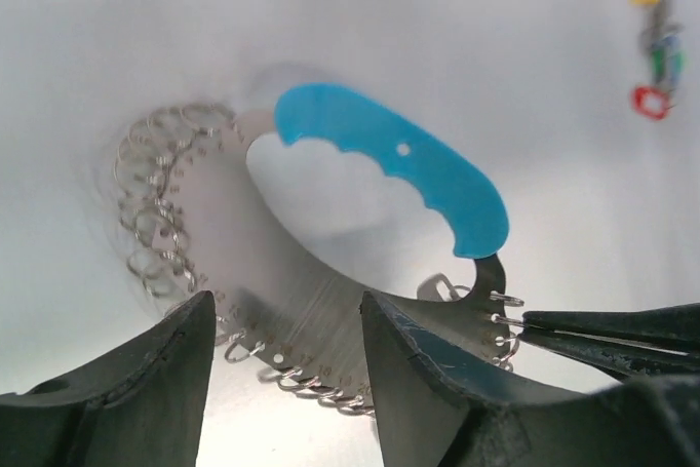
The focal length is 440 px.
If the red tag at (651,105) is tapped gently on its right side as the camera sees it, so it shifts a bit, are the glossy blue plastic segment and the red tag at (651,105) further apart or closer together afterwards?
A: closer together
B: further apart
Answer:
A
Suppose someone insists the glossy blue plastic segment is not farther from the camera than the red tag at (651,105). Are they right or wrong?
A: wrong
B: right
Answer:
B
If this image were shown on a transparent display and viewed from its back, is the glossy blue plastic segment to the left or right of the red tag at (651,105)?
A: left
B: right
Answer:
B
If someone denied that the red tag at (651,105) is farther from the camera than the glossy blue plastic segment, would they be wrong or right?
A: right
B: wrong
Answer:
B
